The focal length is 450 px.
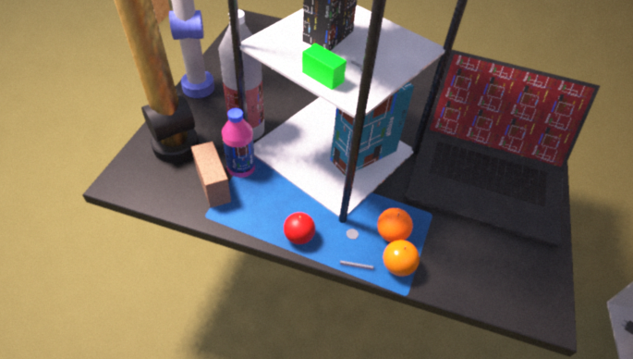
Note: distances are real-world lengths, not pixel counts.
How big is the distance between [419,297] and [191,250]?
104.7 centimetres

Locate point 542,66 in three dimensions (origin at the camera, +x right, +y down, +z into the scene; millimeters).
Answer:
(1279, -638, 2559)

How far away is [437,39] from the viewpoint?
2682 mm

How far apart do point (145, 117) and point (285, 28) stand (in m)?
0.369

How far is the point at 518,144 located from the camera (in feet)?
3.578

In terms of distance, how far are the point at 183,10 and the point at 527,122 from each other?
33.24 inches

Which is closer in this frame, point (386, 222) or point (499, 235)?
point (386, 222)

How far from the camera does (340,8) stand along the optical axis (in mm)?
820

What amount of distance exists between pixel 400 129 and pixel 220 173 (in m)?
0.421

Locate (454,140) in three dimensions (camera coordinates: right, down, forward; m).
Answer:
(0.345, -0.098, 1.128)

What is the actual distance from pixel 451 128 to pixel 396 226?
36.6 cm

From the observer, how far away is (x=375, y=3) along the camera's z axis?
587 mm

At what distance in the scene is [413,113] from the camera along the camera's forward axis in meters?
1.206

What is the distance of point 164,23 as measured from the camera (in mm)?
2641

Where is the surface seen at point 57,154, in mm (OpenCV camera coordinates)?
(-1120, -105, 1937)

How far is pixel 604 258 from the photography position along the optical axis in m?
1.740

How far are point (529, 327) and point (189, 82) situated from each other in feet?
3.177

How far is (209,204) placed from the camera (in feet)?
3.175

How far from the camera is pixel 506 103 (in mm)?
1077
